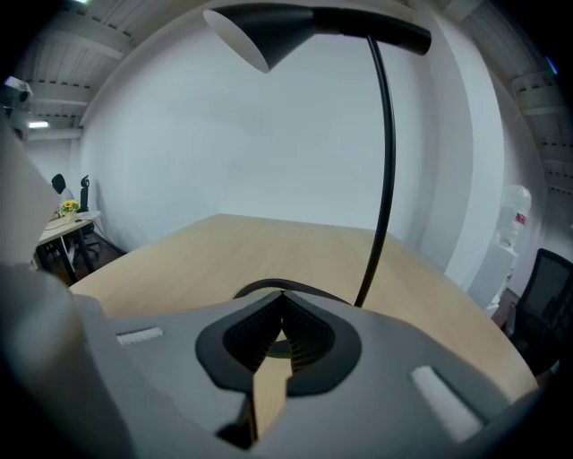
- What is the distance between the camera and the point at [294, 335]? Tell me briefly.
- Around 86mm.
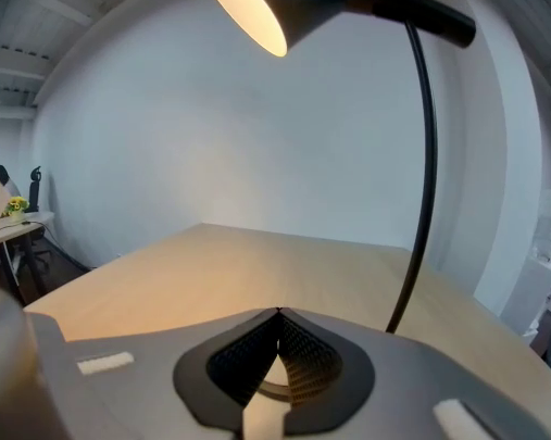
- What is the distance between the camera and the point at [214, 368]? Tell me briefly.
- Around 47mm.
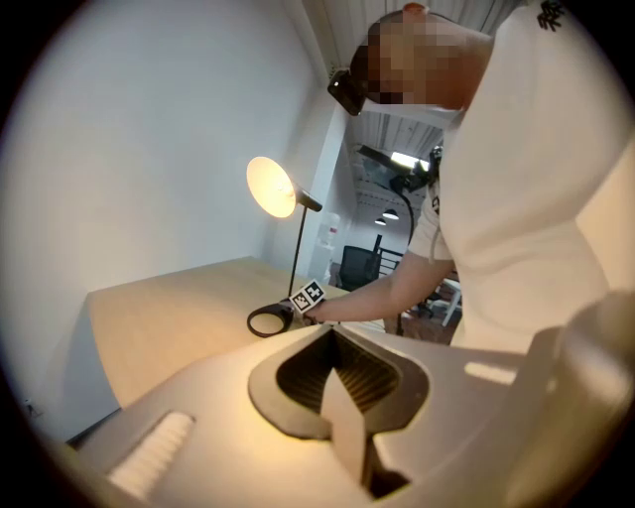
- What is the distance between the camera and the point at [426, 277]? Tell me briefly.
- Around 307mm.
